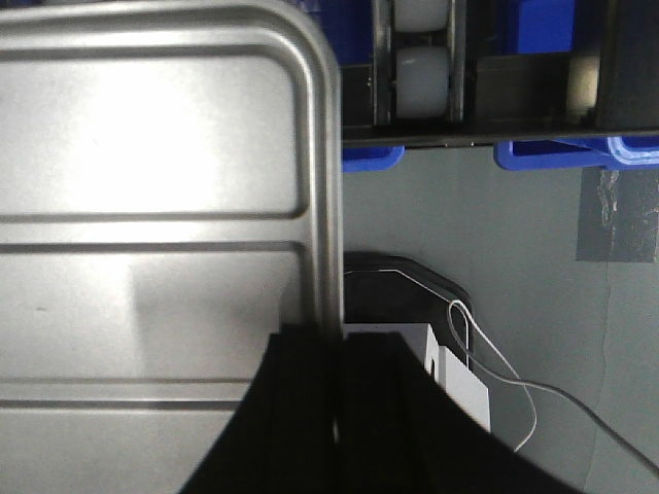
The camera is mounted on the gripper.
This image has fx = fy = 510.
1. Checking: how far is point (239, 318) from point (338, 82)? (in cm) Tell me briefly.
The distance separating point (239, 318) and point (338, 82) is roughly 6.4 centimeters.
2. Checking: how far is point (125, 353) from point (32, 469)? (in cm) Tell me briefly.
The distance separating point (125, 353) and point (32, 469) is roughly 5.4 centimeters.
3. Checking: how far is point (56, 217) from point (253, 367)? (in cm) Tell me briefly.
The distance separating point (56, 217) and point (253, 367) is roughly 6.4 centimeters.
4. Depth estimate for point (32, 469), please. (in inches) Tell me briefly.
Relative to the camera, point (32, 469) sits at a depth of 6.1 inches.
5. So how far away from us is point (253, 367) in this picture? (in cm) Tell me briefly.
Point (253, 367) has a depth from the camera of 13.8 centimeters.
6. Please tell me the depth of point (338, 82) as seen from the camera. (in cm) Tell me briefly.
The depth of point (338, 82) is 11.4 centimeters.
